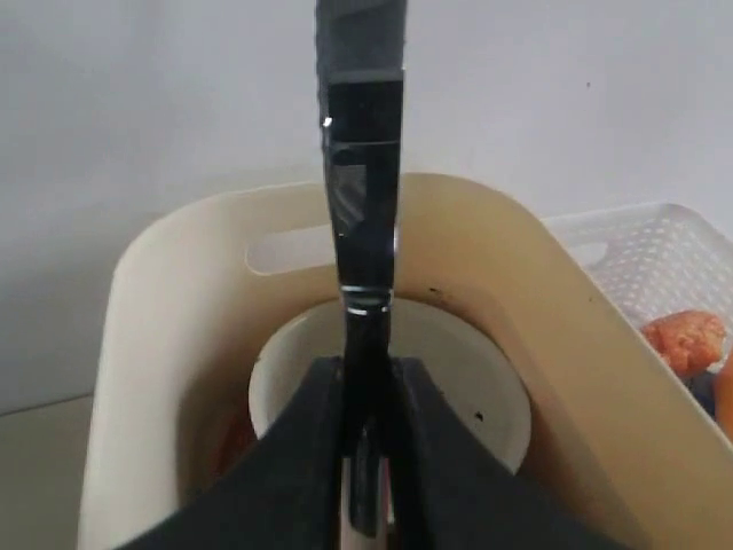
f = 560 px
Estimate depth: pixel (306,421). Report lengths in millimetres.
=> 89
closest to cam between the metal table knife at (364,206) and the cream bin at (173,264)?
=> metal table knife
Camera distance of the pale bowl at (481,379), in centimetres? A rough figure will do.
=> 28
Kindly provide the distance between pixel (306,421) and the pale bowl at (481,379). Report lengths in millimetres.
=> 203
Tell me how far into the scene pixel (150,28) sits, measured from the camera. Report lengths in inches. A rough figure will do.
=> 9
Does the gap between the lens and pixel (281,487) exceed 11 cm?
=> No
